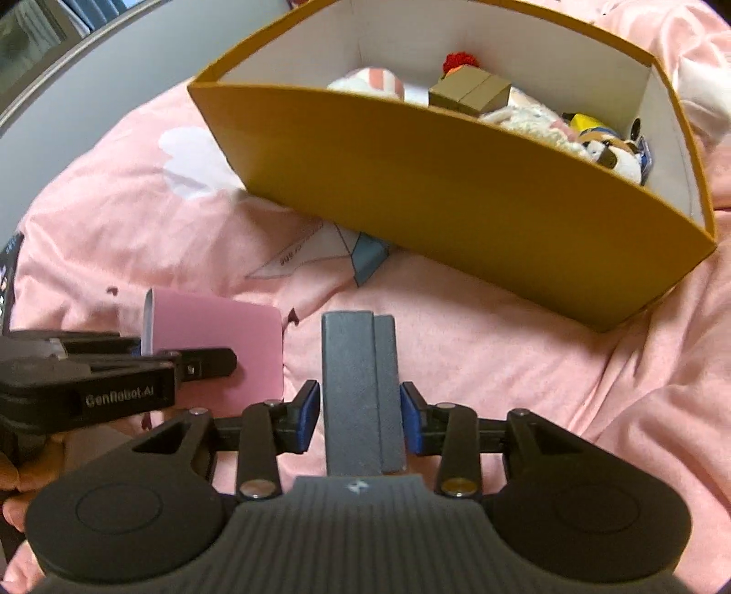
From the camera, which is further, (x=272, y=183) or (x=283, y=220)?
(x=283, y=220)

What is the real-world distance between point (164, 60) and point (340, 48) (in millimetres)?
1292

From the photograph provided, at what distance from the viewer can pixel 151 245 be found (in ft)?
0.756

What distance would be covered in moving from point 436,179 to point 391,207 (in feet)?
0.144

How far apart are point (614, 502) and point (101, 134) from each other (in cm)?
147.0

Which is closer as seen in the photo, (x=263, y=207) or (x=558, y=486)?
(x=558, y=486)

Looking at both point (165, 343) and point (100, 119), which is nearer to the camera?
point (165, 343)

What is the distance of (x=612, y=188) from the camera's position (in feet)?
0.337

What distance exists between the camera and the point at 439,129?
0.128 m

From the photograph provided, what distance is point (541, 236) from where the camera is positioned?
0.151 metres

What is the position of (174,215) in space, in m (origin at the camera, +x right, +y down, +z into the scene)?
(-0.152, -0.074, 0.238)

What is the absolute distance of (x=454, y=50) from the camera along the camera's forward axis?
25.4cm

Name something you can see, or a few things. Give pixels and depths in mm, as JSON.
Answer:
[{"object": "small brown carton", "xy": [470, 92], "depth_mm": 211}, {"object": "open yellow cardboard box", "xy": [457, 196], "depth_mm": 159}, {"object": "dark grey box", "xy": [357, 379], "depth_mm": 131}]

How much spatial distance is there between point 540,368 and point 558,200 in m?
0.101

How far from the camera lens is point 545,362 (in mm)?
181

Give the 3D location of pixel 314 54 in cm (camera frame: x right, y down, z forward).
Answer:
(-4.5, -23.6, 25.2)

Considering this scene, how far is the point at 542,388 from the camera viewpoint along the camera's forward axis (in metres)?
0.174

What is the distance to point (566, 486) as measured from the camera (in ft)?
0.169
